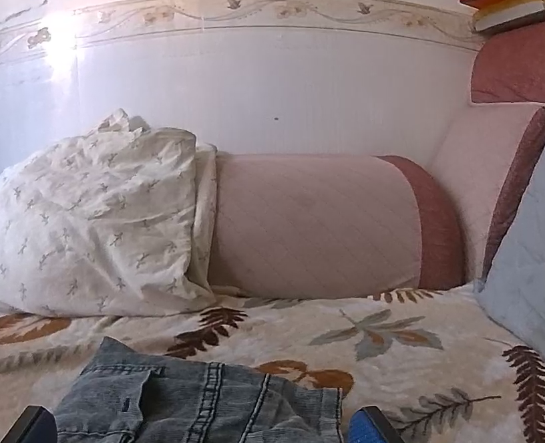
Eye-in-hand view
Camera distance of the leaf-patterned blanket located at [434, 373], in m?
0.39 meters
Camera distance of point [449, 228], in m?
0.68 meters
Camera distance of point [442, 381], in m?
0.38 meters
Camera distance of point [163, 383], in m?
0.27 meters
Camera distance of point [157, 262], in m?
0.52 meters
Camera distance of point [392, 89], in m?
0.89 meters
